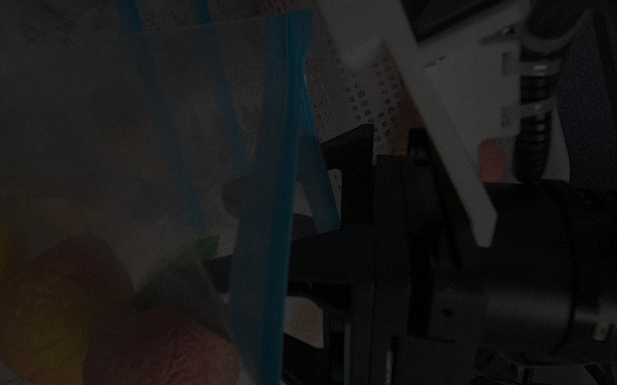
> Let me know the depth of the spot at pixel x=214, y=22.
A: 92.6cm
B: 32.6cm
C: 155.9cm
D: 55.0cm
B
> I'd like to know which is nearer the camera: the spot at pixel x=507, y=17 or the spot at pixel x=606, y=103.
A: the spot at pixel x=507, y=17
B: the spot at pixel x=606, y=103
A
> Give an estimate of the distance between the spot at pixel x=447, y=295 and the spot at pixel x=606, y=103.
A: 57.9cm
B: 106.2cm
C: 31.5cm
A
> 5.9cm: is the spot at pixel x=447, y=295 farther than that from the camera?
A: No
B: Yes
B
